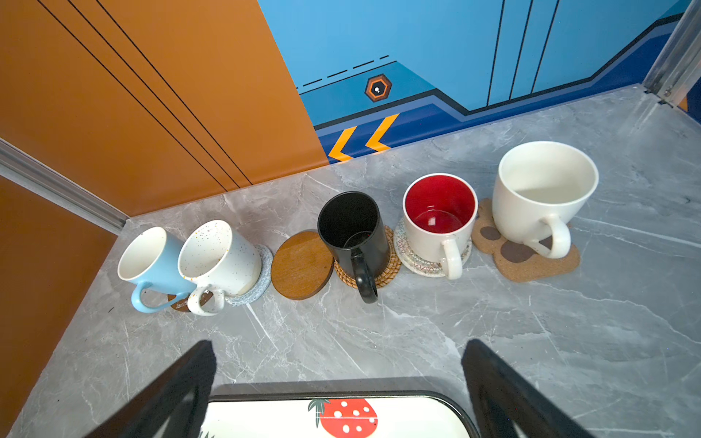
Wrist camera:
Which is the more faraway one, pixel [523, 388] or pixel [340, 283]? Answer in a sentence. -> In terms of distance to the camera, between pixel [523, 388] and pixel [340, 283] the larger belongs to pixel [340, 283].
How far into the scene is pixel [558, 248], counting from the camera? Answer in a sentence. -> The range from the camera to pixel [558, 248] is 22.8 centimetres.
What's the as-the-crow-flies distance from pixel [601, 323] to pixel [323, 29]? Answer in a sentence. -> The actual distance between pixel [601, 323] and pixel [323, 29] is close to 48.0 centimetres.
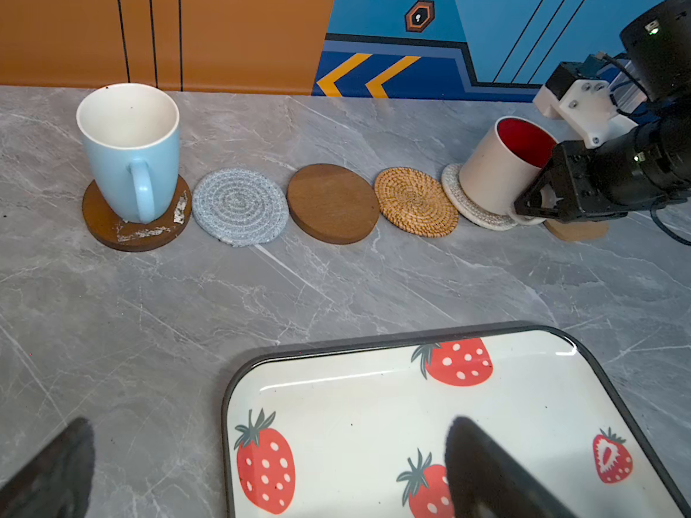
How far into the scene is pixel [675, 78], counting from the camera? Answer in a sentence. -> The range from the camera to pixel [675, 78] is 32.5 centimetres.
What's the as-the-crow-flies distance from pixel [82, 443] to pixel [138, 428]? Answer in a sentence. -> The actual distance between pixel [82, 443] and pixel [138, 428] is close to 24.4 centimetres.
